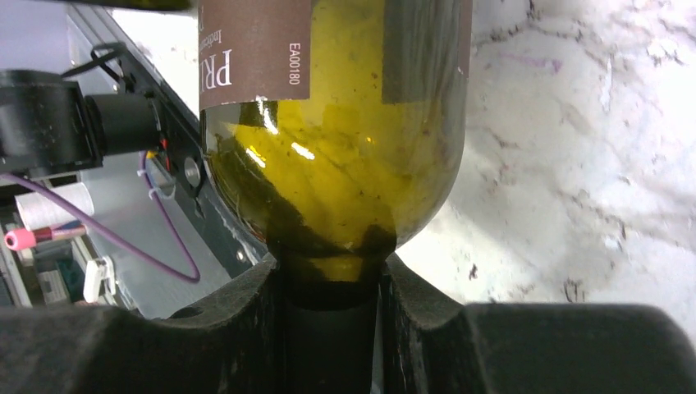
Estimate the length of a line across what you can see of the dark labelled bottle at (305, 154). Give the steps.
Physical size ≈ 6.8 cm
Opposite edges: (206, 154), (460, 154)
Size in pixels = 460 - 206 = 254 px
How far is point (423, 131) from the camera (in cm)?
8.5
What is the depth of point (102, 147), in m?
0.342
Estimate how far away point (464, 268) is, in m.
0.194
